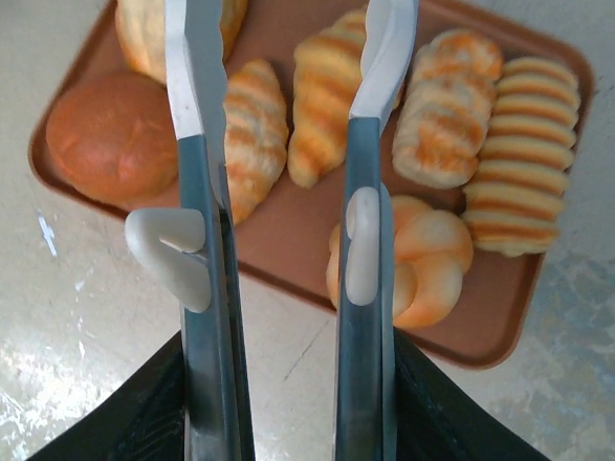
The round bun located at (113,136) is how far from the camera?
around 0.26 m

The brown tray located at (291,241) is how far from the camera?
around 0.30 m

The pale loaf located at (139,11) is how far from the camera?
around 0.28 m

The knot bun located at (417,262) is how far from the camera?
around 0.27 m

In the wrist camera, up or down from the end effector centerline, how far is the pale loaf located at (139,11)?
up by 0.06 m

Exercise: find the lateral displacement from the fingertips to the knot bun located at (417,262).
right by 0.09 m

